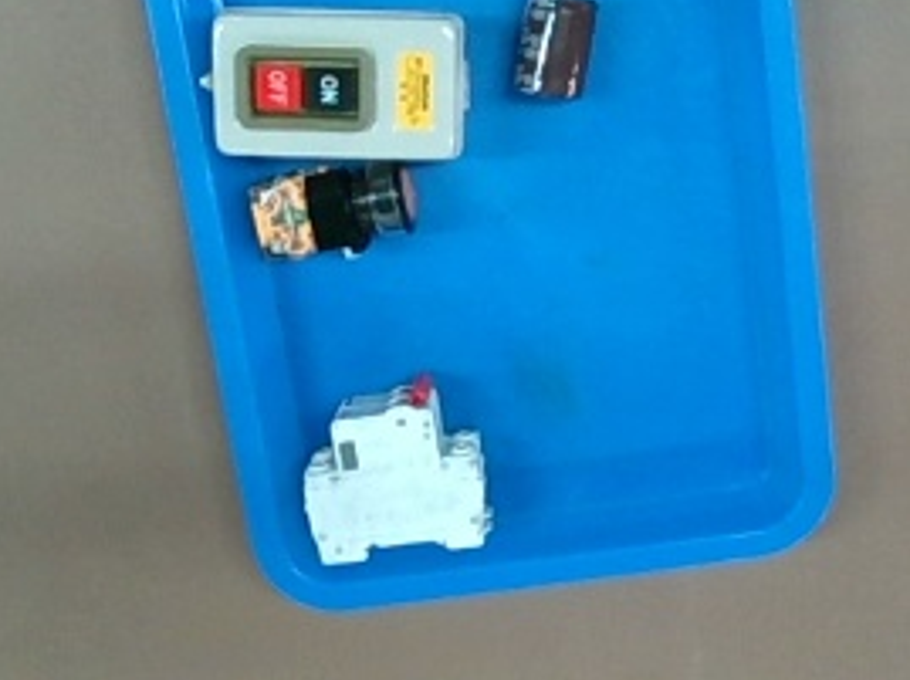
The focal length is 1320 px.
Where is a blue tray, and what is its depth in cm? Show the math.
Pixel: (600, 289)
Opposite edges: (192, 245), (802, 159)
Span in the image = √((802 - 192)² + (245 - 159)²) = 616 px
Physical span ≈ 26.0 cm
Depth = focal length × physical span / span in the image = 1320 × 26.0 / 616 = 55.7 cm
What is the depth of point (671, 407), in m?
0.61
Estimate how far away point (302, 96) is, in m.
0.52
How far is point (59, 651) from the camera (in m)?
0.64
